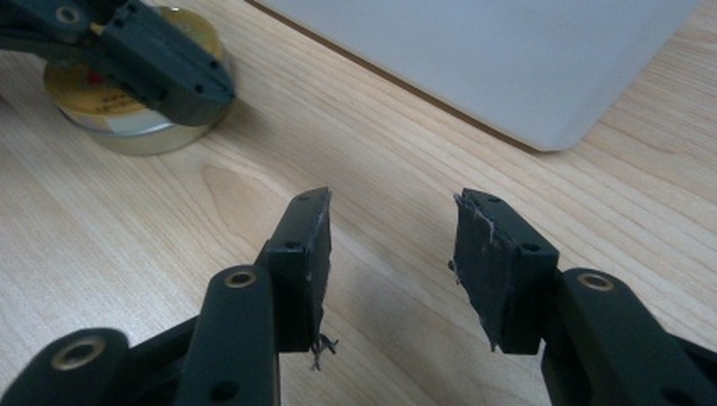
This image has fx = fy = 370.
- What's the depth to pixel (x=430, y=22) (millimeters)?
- approx. 138 mm
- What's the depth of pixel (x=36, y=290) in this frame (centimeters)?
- approx. 12.5 cm
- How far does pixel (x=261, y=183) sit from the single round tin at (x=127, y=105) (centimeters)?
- approx. 5.6 cm
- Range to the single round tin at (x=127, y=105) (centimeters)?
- approx. 13.5 cm
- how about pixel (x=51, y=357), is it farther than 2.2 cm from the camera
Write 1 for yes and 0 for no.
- 1
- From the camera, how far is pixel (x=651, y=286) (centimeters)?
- approx. 12.5 cm
